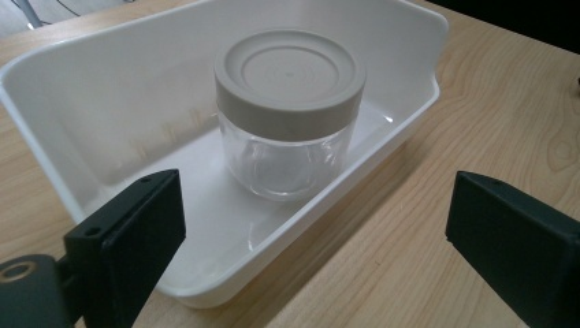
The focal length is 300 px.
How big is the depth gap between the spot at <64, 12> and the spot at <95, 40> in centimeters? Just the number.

134.4

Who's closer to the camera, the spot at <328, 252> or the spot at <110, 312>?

spot at <110, 312>

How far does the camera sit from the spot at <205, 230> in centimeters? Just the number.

19.1

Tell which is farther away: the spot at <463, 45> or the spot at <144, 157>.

spot at <463, 45>

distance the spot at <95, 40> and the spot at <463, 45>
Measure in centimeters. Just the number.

38.4

